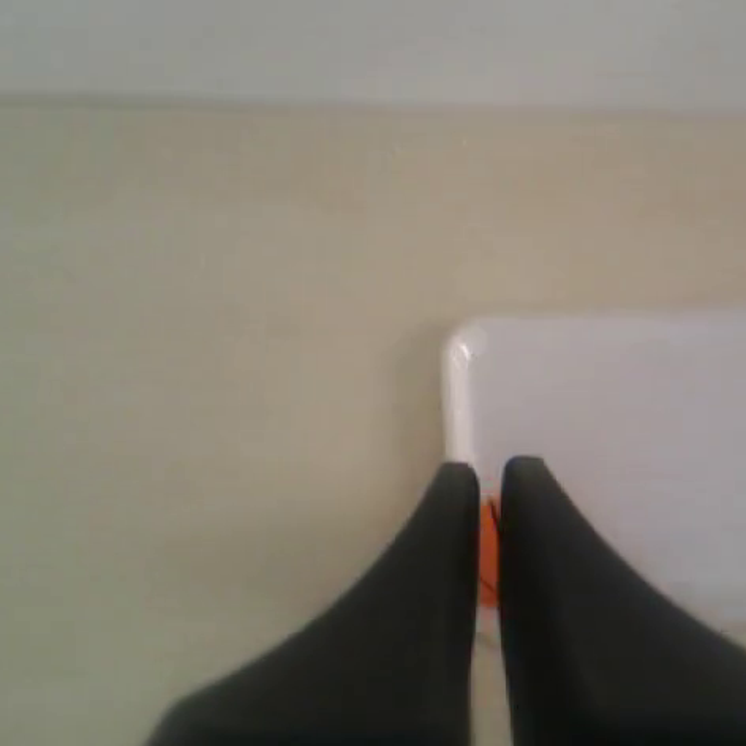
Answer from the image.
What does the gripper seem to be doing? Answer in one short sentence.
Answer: It seems to be picking up or placing a small object beside a flat, round-cornered item.
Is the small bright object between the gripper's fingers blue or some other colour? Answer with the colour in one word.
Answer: Orange
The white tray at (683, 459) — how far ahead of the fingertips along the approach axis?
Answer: about 0.313 m
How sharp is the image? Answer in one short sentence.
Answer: The image is soft and blurry, with little fine detail.
